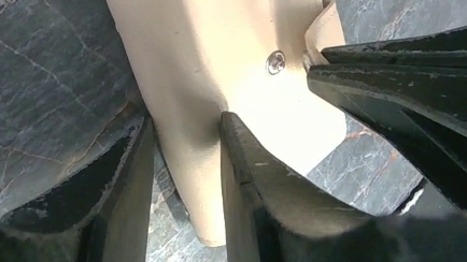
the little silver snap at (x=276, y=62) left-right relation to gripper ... Right.
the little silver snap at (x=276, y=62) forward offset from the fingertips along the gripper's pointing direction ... 1.9 cm.
